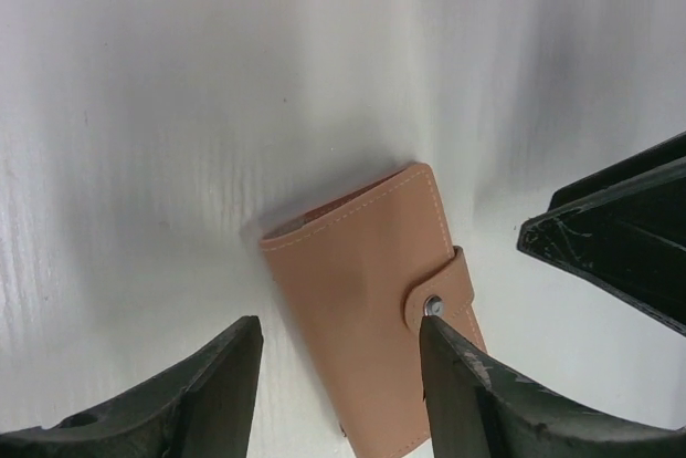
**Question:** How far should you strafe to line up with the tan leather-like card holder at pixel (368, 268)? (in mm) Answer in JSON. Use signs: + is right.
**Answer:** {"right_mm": 10}

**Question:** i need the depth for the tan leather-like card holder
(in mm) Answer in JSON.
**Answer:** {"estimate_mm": 168}

